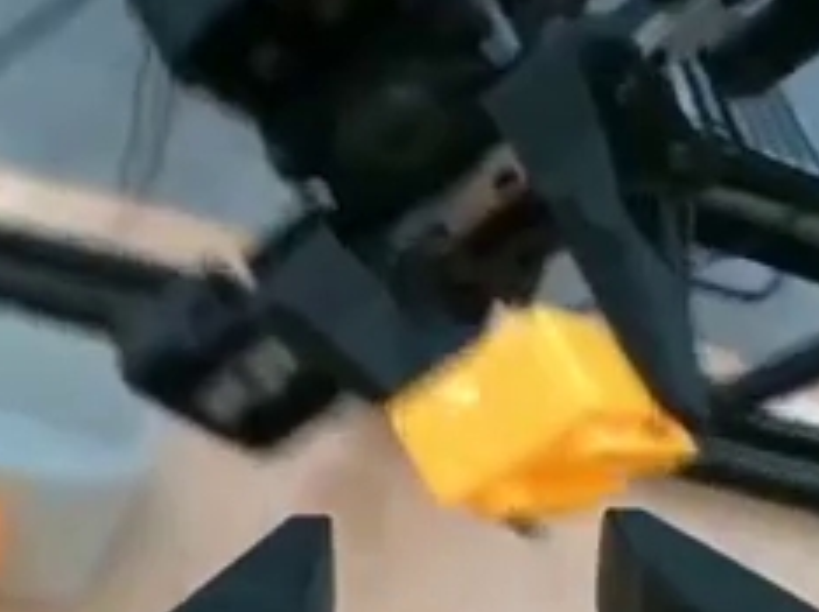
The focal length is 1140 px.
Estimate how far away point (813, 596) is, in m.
0.621
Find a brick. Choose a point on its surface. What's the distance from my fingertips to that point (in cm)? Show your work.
Where the fingertips would meet: at (460, 549), depth ≈ 11.0 cm
Brick: at (533, 410), depth ≈ 18.8 cm
Forward = object depth − fingertip depth = 18.8 − 11.0 = 7.8 cm
Right of the fingertips ≈ 1.9 cm
Down from the fingertips ≈ -0.9 cm
Straight-line distance = √(forward² + right² + down²) = √(7.8² + 1.9² + (-0.9)²) = 8.1 cm
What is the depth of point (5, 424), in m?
0.579
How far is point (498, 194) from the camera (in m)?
0.251
